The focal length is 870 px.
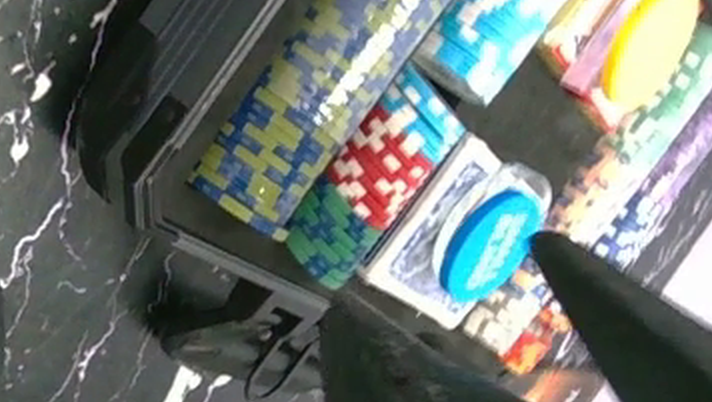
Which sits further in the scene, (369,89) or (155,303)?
(155,303)

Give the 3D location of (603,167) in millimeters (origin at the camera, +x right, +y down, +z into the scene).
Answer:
(107, -15, 418)

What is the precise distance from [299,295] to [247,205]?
7.4cm

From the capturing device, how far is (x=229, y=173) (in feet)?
0.805

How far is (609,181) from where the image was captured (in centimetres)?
41.9

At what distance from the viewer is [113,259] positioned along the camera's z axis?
12.35 inches

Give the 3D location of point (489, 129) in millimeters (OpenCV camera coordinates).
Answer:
(48, -27, 343)

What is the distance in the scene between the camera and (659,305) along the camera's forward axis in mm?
223

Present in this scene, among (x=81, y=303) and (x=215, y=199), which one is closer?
(x=215, y=199)

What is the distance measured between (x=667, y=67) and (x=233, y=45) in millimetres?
201

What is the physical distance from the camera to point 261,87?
24.6cm

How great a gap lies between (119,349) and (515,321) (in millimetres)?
187

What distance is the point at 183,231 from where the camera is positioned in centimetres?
25.5

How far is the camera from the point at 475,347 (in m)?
0.443

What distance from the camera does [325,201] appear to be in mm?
288

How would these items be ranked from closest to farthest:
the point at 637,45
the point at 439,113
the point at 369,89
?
the point at 369,89
the point at 439,113
the point at 637,45

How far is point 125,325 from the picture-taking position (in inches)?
13.31

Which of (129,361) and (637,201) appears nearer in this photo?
(129,361)

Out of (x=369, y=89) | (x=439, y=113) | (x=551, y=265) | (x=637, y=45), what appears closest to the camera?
(x=551, y=265)

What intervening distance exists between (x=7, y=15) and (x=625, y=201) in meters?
0.299

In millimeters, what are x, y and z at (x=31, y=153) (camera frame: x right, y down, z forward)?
(-103, -15, 262)

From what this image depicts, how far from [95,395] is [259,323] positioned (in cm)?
8.5

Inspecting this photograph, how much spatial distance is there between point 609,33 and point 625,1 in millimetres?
14
